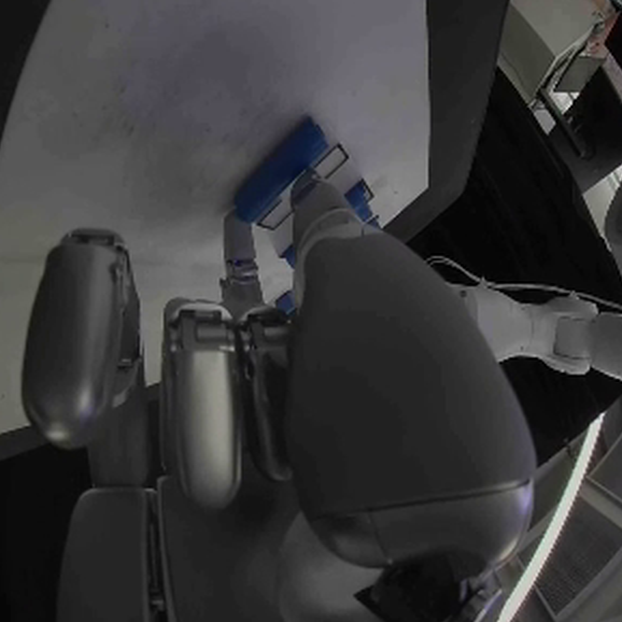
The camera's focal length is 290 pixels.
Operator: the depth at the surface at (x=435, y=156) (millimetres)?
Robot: 257 millimetres.
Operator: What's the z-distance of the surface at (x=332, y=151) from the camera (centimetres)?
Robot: 12.9 centimetres.
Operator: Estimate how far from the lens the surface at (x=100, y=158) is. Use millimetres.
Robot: 72 millimetres.
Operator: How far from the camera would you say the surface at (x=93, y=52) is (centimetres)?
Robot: 4.7 centimetres.
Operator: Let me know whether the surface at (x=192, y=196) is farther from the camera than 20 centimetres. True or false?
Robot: False.
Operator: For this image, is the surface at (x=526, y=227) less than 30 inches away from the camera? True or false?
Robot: False.
